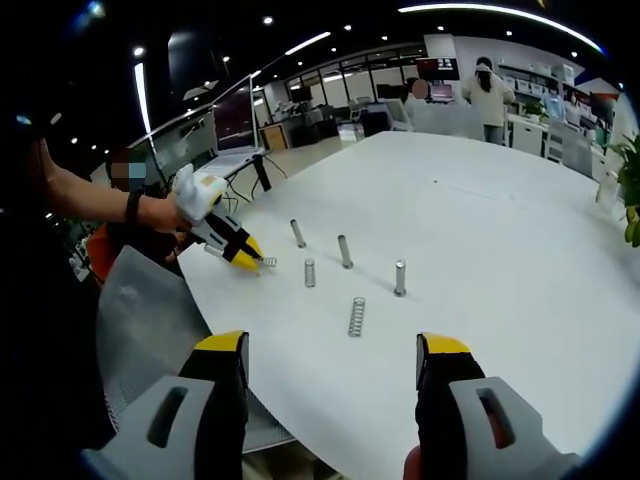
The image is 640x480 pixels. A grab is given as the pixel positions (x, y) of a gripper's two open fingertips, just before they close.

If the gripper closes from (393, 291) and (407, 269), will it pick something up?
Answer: Yes

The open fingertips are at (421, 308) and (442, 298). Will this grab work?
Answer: No

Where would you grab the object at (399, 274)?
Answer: [[381, 280], [418, 280]]

